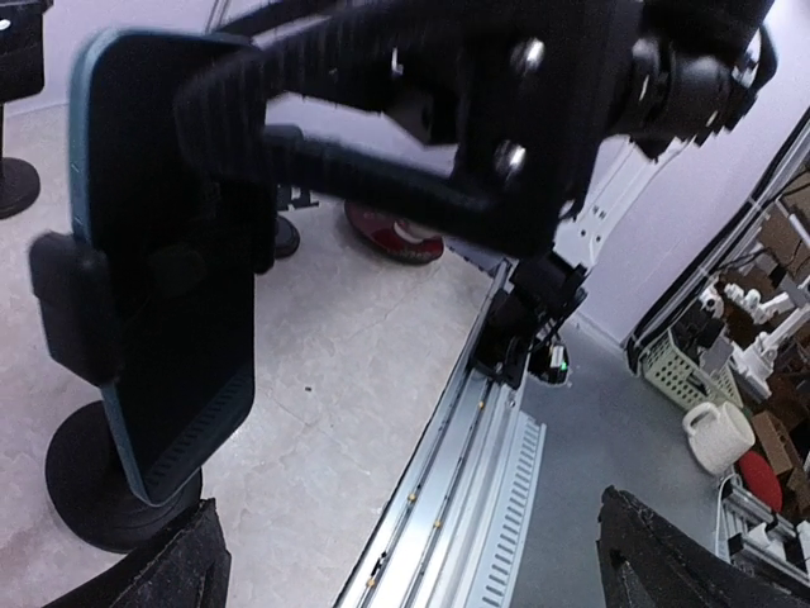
<question>Using the camera on my hand, how far up or down is the phone stand at <94, 499> from where I point in centimetres? A rough figure will do. Tell me briefly.</question>
<answer>Jog 12 cm down.</answer>
<question>Left of the end effector or right of it, where's the phone stand at <94, 499>? Tell me briefly.</question>
<answer>The answer is left.</answer>
<question>On which side, left or right, of the fingers is the dark phone at <181, 395>? Tell me briefly.</question>
<answer>From what I can see, left.</answer>
<question>Tell me whether the jaws would still fall short of the phone stand at <94, 499> once pushed 4 cm along their axis. True or false?</question>
<answer>true</answer>
<question>Estimate the camera's range to the dark phone at <181, 395>. Report lengths in centimetres. A rough figure will do. Tell me briefly.</question>
<answer>Around 13 cm.</answer>
